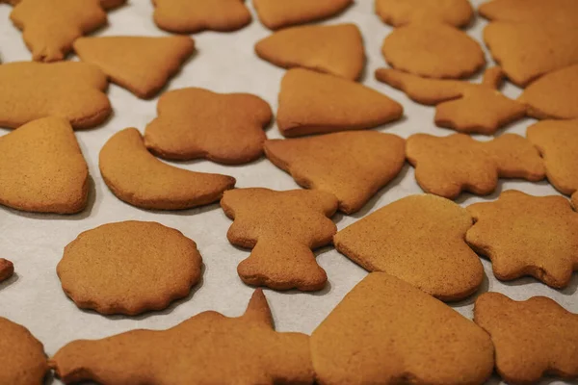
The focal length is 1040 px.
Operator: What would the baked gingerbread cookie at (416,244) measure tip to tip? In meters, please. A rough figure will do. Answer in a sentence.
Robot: Based on the photo, the length of the baked gingerbread cookie at (416,244) is estimated at 0.06 meters.
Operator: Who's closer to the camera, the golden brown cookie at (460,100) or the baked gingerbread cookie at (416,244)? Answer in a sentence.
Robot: Between the golden brown cookie at (460,100) and the baked gingerbread cookie at (416,244), the one closer to the camera is the baked gingerbread cookie.
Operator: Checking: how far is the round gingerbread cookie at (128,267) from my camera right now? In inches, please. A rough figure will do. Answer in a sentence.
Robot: The distance between the lens and the round gingerbread cookie at (128,267) is 17 inches.
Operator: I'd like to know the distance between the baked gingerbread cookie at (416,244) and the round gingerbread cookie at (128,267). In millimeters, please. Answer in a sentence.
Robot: The distance from the baked gingerbread cookie at (416,244) to the round gingerbread cookie at (128,267) is 125 millimeters.
